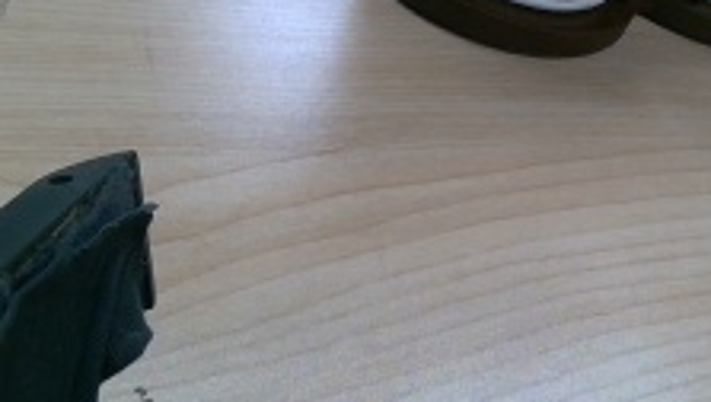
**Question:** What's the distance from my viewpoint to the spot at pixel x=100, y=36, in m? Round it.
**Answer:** 0.18 m

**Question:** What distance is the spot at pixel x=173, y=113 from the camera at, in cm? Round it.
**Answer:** 17 cm

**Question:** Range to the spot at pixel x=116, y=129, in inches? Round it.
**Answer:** 6 in

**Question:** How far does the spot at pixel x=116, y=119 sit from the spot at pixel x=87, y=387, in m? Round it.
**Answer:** 0.10 m

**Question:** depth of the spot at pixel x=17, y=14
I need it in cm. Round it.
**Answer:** 18 cm

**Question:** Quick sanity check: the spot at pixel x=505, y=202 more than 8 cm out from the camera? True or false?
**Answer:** true

